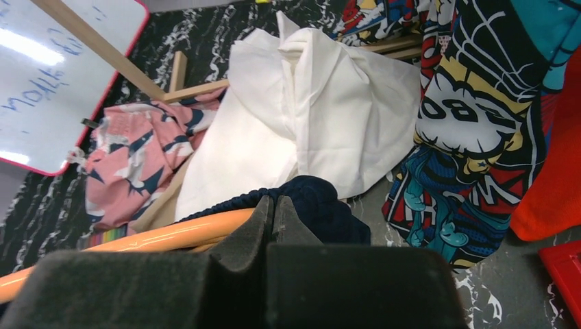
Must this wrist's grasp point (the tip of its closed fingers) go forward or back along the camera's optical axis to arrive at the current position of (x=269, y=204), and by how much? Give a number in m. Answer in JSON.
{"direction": "back", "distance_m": 0.026}

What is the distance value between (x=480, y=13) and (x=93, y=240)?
606mm

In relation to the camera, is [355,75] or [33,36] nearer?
[355,75]

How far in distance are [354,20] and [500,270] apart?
17.40 inches

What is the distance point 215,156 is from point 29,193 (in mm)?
486

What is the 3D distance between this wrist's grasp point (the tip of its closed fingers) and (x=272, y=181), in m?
0.25

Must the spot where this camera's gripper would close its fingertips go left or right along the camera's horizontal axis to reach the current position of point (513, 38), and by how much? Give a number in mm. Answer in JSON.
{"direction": "right", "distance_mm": 119}

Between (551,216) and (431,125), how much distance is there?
0.16 m

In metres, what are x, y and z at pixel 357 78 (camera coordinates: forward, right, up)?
(0.382, 0.086, 0.115)

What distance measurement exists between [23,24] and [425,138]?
2.408 ft

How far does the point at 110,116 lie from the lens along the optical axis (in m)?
0.53

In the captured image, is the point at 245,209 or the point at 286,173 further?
the point at 286,173

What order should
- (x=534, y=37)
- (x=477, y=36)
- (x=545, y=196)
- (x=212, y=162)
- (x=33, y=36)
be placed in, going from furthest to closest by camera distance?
1. (x=33, y=36)
2. (x=212, y=162)
3. (x=545, y=196)
4. (x=477, y=36)
5. (x=534, y=37)

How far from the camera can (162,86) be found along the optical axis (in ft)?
2.06

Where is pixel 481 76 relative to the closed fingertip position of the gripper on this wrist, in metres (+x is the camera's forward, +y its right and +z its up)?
(0.026, 0.122, 0.072)

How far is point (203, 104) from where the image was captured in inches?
21.64

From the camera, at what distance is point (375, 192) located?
41.5cm

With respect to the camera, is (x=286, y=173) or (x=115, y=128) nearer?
(x=286, y=173)

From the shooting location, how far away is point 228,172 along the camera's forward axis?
42.1cm

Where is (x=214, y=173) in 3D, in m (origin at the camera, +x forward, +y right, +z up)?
(0.427, -0.110, -0.008)

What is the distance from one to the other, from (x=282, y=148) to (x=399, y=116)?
0.592 ft

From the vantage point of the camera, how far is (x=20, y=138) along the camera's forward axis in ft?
1.83

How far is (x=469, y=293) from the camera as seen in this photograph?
341 millimetres

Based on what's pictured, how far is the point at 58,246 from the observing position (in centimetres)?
54.5

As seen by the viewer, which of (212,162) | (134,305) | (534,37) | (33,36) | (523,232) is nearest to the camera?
(134,305)

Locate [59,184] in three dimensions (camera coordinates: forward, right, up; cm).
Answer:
(60.7, -47.9, -3.4)

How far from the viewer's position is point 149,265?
3.2 cm
